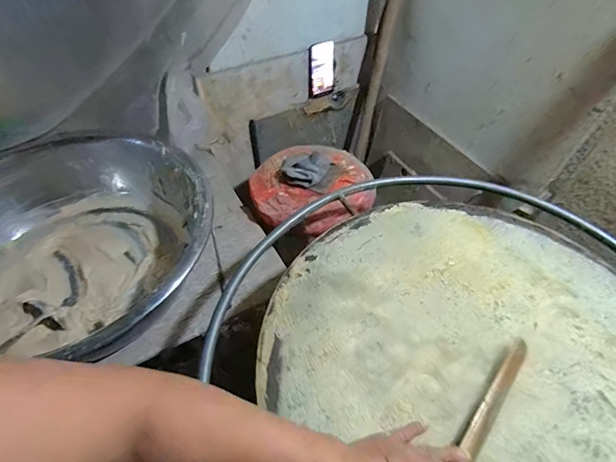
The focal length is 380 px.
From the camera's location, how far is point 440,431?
0.467 meters

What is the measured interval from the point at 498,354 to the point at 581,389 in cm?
10.9

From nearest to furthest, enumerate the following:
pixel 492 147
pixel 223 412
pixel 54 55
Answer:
pixel 223 412, pixel 54 55, pixel 492 147

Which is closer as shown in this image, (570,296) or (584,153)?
(570,296)

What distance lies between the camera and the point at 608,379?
52.3 centimetres

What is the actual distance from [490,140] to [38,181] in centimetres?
115.4

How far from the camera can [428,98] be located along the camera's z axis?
116.3cm

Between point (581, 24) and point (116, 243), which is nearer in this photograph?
point (581, 24)

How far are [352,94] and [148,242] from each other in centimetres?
80.5

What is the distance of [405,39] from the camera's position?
1.152 m

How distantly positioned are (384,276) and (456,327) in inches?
5.24

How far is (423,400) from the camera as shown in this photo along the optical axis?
49.6 centimetres

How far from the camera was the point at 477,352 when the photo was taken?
543mm

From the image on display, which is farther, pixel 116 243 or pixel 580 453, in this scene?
pixel 116 243

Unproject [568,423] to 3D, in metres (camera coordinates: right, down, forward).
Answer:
(0.334, 0.247, 0.484)

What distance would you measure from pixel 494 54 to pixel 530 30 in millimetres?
100

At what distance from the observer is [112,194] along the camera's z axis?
99.9 cm

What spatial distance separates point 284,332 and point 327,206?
418 millimetres

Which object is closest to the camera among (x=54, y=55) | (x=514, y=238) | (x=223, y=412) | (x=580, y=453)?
(x=223, y=412)

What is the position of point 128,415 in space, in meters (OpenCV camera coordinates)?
(-0.130, 0.134, 0.274)

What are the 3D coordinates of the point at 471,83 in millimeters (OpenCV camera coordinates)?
(451, -406, 1039)

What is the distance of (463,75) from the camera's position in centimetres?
105.6

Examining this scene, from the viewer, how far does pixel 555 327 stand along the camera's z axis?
57.3 cm
